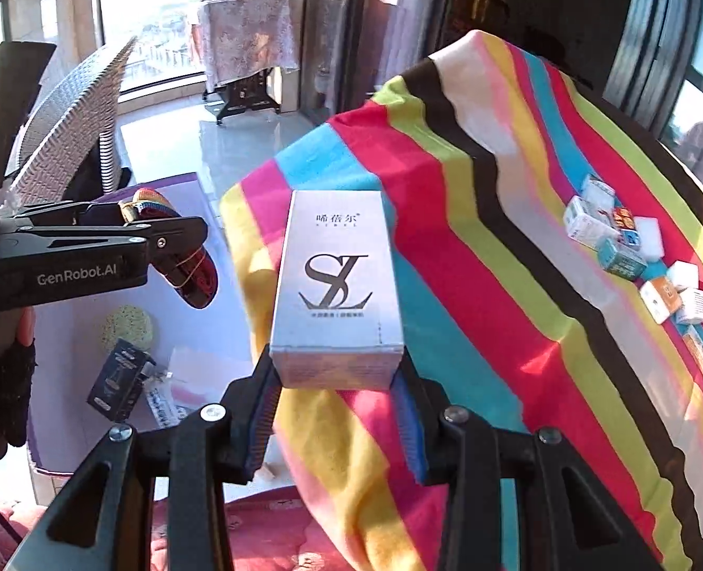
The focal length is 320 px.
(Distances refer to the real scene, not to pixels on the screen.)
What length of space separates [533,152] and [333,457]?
1.319 ft

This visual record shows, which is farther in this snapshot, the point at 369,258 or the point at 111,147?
the point at 111,147

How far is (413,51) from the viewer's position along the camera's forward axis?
989 mm

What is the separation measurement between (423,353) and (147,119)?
2.299 meters

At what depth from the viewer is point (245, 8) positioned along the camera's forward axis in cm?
106.0

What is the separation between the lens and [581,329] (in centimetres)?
23.0

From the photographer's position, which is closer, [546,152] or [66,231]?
[66,231]

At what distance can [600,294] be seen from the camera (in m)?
0.269

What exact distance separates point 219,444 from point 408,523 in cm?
12.4

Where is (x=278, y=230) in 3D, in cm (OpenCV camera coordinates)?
(-5.5, -4.2, 24.0)

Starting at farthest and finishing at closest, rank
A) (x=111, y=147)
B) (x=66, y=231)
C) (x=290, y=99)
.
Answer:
1. (x=290, y=99)
2. (x=111, y=147)
3. (x=66, y=231)

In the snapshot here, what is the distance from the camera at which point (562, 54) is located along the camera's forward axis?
2006mm

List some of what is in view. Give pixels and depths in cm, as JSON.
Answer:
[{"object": "striped cloth", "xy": [490, 277], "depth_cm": 25.9}, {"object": "white carton", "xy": [340, 288], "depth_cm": 11.0}]

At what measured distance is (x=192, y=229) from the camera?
16.5 cm

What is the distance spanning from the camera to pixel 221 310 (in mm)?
357

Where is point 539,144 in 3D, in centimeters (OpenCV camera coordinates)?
(24.8, -17.9, 34.4)

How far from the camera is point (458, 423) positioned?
0.074 meters

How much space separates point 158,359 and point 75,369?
0.116 meters
